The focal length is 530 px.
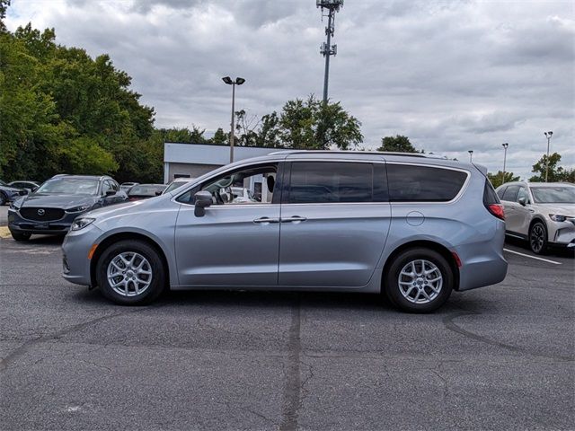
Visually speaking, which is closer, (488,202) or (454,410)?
(454,410)

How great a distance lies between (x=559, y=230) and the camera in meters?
11.5

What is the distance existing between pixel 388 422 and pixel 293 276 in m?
2.73

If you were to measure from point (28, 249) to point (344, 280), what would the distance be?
779 centimetres

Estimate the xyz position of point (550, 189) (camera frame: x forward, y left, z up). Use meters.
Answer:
(13.10, -6.49, 0.65)

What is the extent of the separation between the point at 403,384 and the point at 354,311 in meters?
2.18

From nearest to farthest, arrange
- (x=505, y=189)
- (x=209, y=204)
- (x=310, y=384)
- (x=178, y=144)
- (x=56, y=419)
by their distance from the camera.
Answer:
(x=56, y=419) < (x=310, y=384) < (x=209, y=204) < (x=505, y=189) < (x=178, y=144)

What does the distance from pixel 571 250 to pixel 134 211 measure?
35.0 ft

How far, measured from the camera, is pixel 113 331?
16.6 feet

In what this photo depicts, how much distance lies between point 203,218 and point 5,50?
26.2 meters

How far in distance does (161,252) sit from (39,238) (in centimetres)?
837

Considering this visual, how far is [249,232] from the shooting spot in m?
5.89

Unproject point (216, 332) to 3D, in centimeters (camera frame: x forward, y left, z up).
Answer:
(512, 69, -113)

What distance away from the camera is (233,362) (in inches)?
169

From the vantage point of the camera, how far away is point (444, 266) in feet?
19.5

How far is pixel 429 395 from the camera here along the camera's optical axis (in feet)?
12.2

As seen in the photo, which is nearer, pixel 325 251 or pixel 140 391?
pixel 140 391

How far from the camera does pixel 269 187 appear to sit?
6242mm

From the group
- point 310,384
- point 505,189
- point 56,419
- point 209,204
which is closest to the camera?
point 56,419

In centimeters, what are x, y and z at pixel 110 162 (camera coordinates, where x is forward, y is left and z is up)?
(4634, 1549, 459)

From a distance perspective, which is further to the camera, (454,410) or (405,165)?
(405,165)

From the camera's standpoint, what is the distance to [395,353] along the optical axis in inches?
182

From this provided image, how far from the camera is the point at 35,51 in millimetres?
45312
